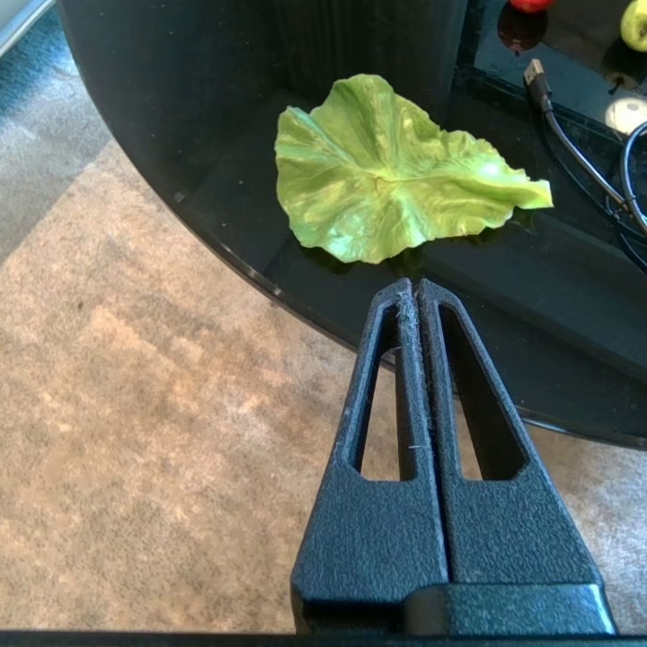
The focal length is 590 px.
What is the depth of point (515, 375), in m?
0.31
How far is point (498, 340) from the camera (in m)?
0.32
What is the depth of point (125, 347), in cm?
78.2
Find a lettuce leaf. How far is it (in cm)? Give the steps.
Pixel: (382, 175)
Endpoints: (379, 76), (428, 242)
Span in the image = sqrt((428 - 379)^2 + (242 - 76)^2) = 173 px
True span ≈ 10.2 cm
Depth = focal length * true span / span in the image = 590 * 10.2 / 173 = 34.8 cm
